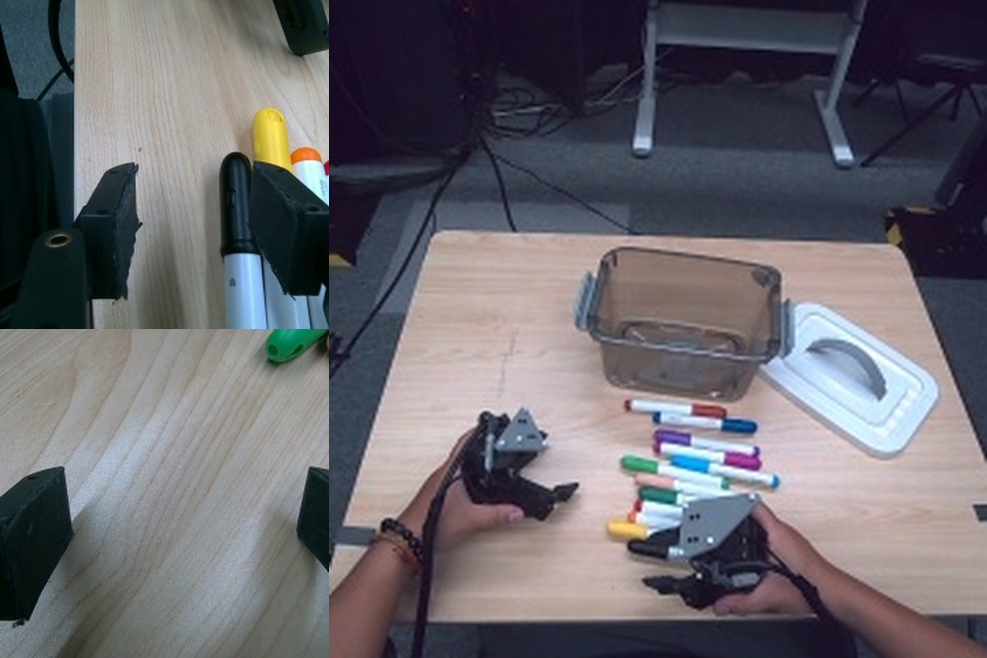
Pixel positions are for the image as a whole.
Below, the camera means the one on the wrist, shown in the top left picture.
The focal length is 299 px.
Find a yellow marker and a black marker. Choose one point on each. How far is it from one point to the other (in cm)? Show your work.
Yellow marker: pixel (270, 134), depth: about 14.0 cm
Black marker: pixel (236, 199), depth: about 12.5 cm
Gap across the image: about 3.5 cm
Depth gap = 14.0 - 12.5 = 1.5 cm
Straight-line distance = sqrt(gap across the image^2 + depth gap^2) = sqrt(3.5^2 + 1.5^2) = 3.8 cm
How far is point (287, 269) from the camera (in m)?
0.071
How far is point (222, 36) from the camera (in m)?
0.193
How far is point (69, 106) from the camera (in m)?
0.241
